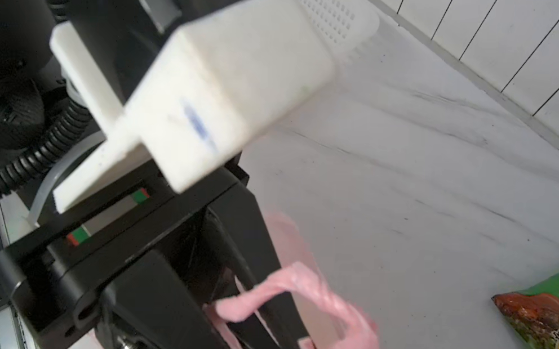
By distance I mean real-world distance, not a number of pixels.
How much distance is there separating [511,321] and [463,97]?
0.997ft

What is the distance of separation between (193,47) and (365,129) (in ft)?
1.81

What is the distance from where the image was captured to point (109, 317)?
4.26 inches

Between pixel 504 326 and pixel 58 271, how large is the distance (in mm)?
497

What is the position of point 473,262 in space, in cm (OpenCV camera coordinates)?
(21.7, 9.7, 50.9)

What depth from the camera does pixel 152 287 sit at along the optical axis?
10.5 centimetres

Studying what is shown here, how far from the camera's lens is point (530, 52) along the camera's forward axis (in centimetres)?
62.0

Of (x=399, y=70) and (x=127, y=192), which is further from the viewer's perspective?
(x=399, y=70)

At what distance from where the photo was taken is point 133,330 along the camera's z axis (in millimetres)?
107

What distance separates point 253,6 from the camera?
2.64 inches

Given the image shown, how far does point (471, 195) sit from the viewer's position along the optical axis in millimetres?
555

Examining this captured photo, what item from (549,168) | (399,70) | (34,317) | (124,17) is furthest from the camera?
(399,70)

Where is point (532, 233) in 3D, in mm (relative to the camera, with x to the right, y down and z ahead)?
(291, 67, 536)

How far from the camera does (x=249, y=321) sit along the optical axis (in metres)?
0.12

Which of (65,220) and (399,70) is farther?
(399,70)

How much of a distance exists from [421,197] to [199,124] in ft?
1.71

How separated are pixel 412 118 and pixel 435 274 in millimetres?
219

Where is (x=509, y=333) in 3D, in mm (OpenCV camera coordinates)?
(236, 160, 472)

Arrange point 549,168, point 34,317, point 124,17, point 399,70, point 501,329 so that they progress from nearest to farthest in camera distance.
point 124,17, point 34,317, point 501,329, point 549,168, point 399,70

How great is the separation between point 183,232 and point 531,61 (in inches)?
25.24

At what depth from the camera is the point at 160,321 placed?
103 millimetres

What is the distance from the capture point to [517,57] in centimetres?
63.6

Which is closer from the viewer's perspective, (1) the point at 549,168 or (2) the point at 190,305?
(2) the point at 190,305
